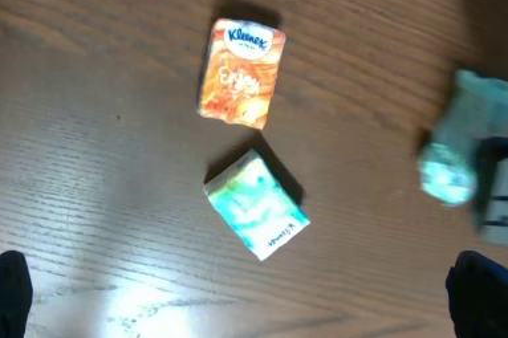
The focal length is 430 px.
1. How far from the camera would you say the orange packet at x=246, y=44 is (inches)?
Its depth is about 12.2 in.
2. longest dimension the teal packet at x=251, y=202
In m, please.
Around 0.077 m long.
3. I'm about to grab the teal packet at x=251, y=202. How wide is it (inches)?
I'd put it at 2.0 in.
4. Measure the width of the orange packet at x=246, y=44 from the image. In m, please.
Roughly 0.051 m.
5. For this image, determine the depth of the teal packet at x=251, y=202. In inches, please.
13.1 in from the camera.
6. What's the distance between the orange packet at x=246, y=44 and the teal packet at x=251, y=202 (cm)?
Estimated: 11.9 cm.
